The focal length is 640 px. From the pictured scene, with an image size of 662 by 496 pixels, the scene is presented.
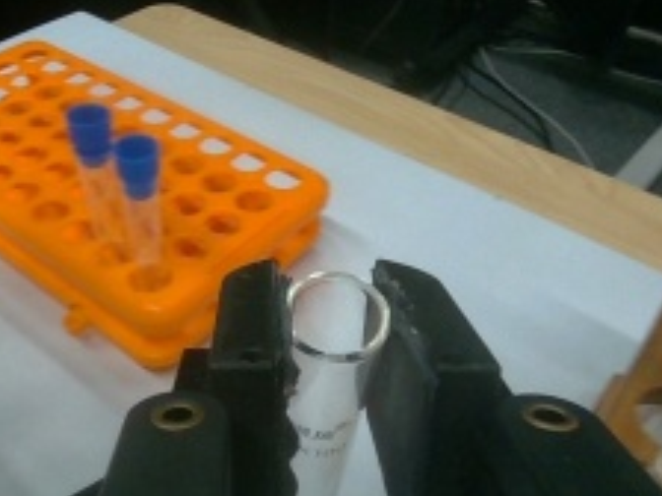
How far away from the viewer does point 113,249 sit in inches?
10.81

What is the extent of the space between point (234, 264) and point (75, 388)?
9.1cm

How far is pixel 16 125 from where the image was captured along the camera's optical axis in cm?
33.7

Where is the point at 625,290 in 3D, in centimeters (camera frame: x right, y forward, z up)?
(15.0, 34.7, -2.3)

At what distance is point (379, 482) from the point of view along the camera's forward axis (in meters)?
0.255

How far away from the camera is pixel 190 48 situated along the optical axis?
1.819 ft

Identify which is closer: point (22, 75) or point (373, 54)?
point (22, 75)

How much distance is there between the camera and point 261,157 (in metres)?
0.332

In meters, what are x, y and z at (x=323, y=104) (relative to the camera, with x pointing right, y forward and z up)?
(-0.007, 0.501, 0.109)

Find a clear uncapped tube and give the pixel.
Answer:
[317,429]

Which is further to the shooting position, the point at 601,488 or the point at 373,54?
the point at 373,54

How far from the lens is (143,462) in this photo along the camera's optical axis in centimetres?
6.0

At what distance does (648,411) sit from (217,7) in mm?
1552

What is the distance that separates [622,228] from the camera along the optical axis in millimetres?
417

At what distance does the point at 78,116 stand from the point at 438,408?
0.192 meters

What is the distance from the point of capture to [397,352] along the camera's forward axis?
0.083m

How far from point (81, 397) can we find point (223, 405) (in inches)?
8.98

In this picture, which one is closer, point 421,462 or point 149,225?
point 421,462
